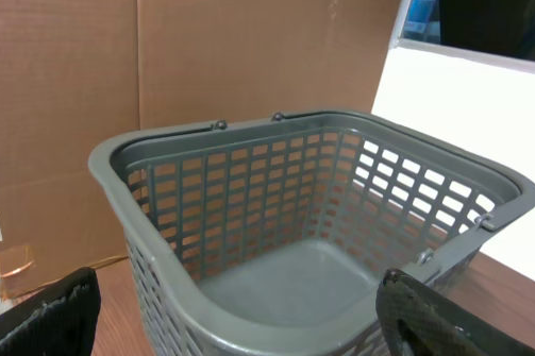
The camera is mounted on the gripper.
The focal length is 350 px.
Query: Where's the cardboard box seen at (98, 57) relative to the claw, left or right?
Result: Left
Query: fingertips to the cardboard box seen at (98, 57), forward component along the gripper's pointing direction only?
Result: Around 375 mm
